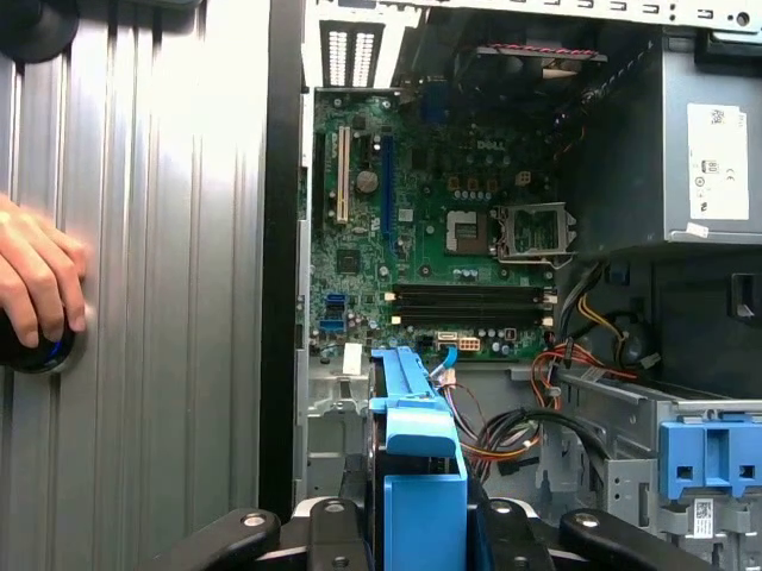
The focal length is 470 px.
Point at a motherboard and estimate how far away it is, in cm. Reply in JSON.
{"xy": [443, 234], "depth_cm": 43.9}
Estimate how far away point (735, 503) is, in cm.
30.4
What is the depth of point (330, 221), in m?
0.427
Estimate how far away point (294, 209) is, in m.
0.269
